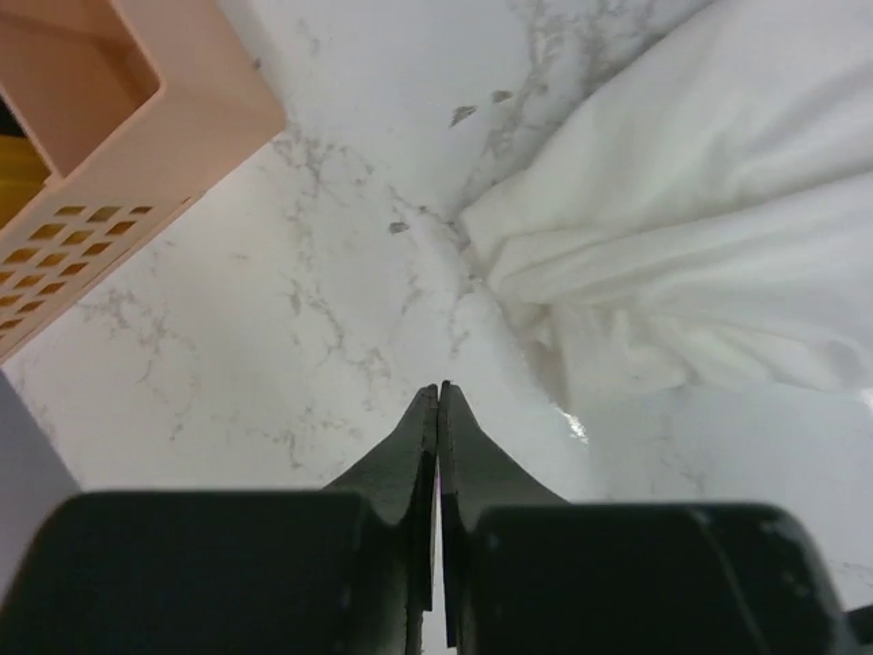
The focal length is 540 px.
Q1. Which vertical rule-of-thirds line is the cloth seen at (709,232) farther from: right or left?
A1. left

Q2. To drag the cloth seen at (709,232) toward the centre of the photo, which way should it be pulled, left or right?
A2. left

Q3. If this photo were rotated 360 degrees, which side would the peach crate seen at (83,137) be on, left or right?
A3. left

